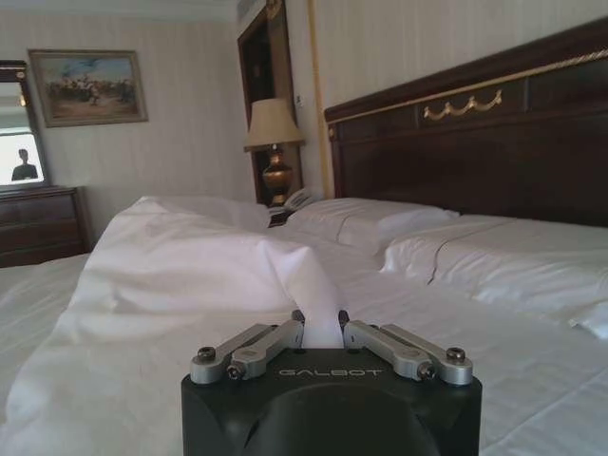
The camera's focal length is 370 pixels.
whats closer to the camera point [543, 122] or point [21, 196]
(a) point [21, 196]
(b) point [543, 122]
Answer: b
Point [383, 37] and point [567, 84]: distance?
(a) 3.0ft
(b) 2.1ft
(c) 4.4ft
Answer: a
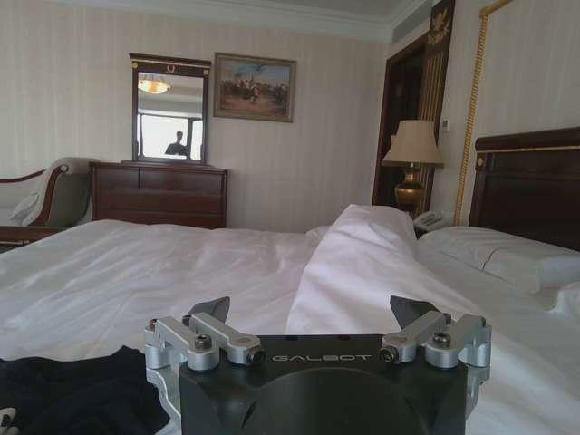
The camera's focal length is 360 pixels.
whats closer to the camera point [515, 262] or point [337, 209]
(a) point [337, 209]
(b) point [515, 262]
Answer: b
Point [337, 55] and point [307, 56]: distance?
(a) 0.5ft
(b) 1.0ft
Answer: b
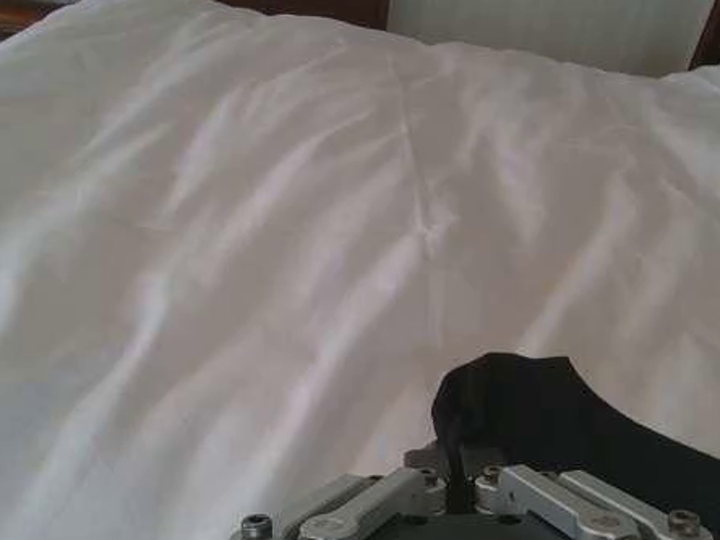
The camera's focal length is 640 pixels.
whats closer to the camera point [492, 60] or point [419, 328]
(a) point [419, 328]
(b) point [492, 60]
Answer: a
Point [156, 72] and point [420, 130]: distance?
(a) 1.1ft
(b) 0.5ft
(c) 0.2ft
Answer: a
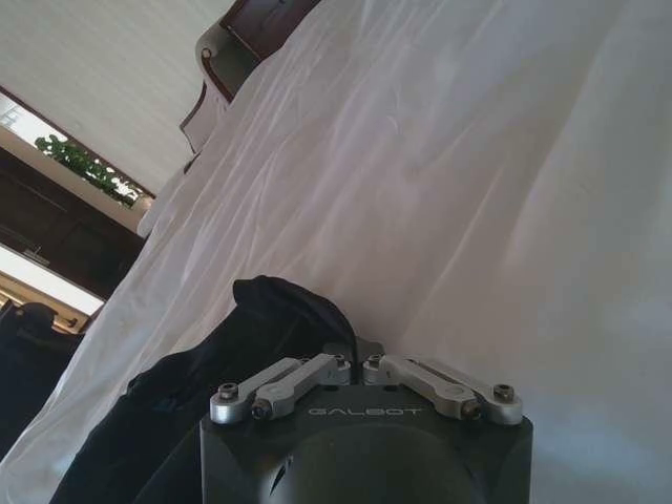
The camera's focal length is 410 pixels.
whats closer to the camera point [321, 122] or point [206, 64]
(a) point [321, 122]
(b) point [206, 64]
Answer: a
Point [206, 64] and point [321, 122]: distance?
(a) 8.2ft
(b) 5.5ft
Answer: a
